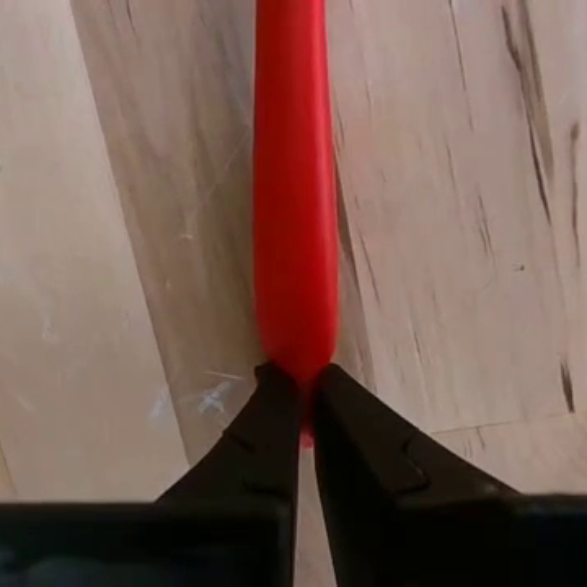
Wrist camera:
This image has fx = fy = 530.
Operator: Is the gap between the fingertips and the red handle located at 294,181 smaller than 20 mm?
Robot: no
